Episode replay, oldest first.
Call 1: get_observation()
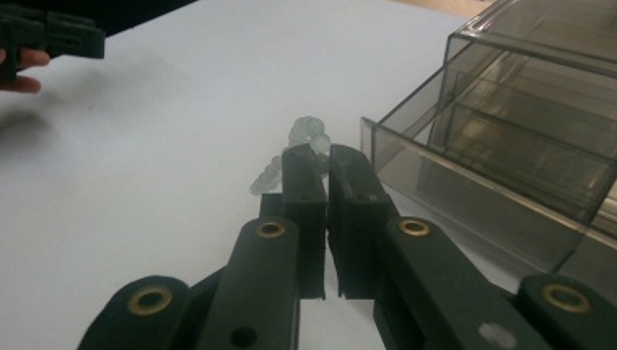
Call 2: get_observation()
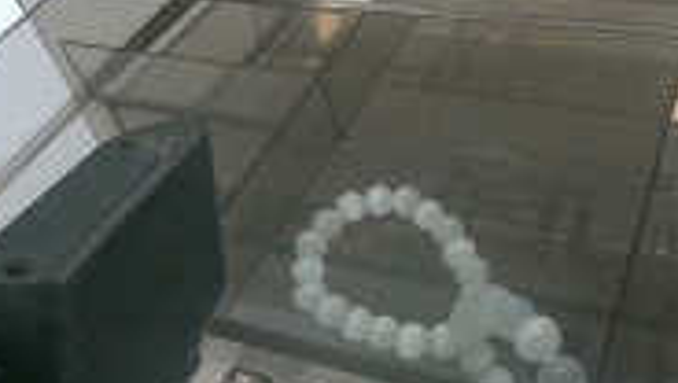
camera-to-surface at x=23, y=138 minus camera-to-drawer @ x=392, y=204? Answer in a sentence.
The extra depth of the surface at x=23, y=138 over the drawer @ x=392, y=204 is 1.7 in.

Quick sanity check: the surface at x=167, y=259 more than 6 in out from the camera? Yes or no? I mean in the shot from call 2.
No

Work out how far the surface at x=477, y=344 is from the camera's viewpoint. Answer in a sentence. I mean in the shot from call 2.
Seen from the camera, the surface at x=477, y=344 lies at a depth of 5.0 in.

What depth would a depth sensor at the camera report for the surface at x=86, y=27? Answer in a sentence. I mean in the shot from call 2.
The distance between the lens and the surface at x=86, y=27 is 7.8 in.

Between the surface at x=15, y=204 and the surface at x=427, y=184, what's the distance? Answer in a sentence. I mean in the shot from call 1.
The vector from the surface at x=15, y=204 to the surface at x=427, y=184 has a length of 11.5 in.

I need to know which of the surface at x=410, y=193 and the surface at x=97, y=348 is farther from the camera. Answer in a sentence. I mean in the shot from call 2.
Given the surface at x=410, y=193 and the surface at x=97, y=348, the farther one from the lens is the surface at x=410, y=193.

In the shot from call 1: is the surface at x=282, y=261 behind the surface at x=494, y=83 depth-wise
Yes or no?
No

